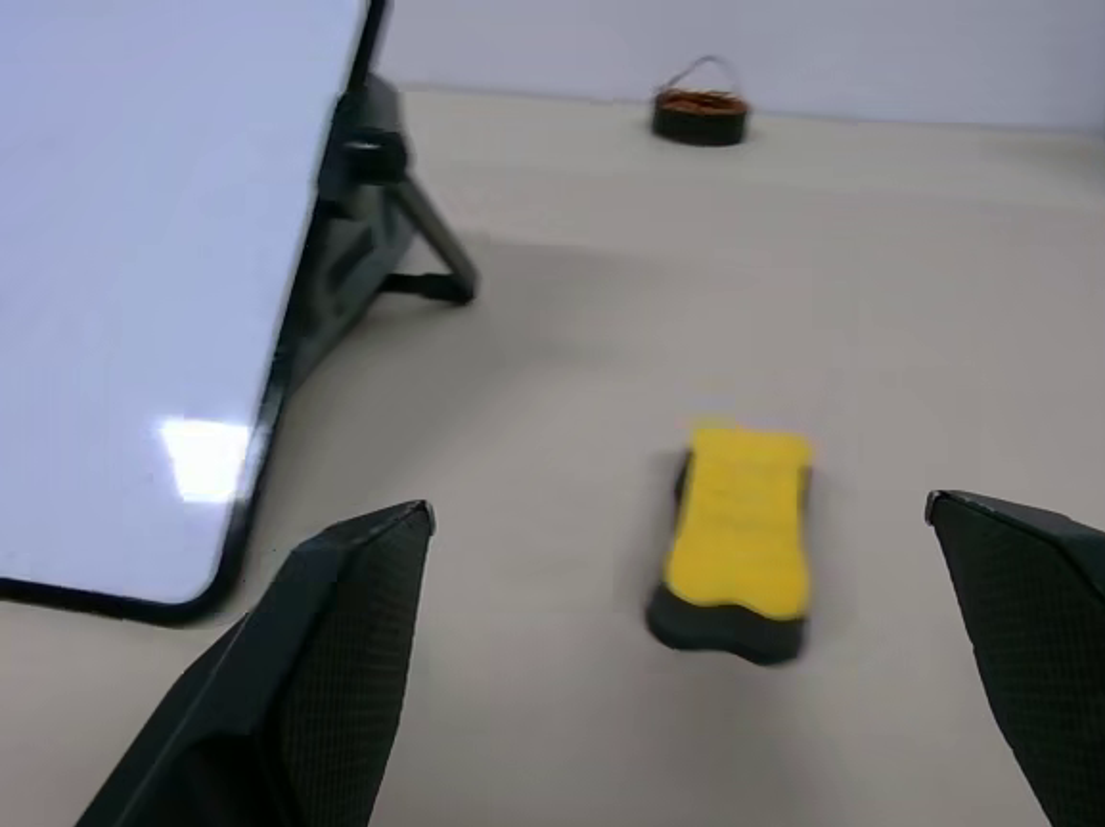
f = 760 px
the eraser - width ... 3.4 centimeters
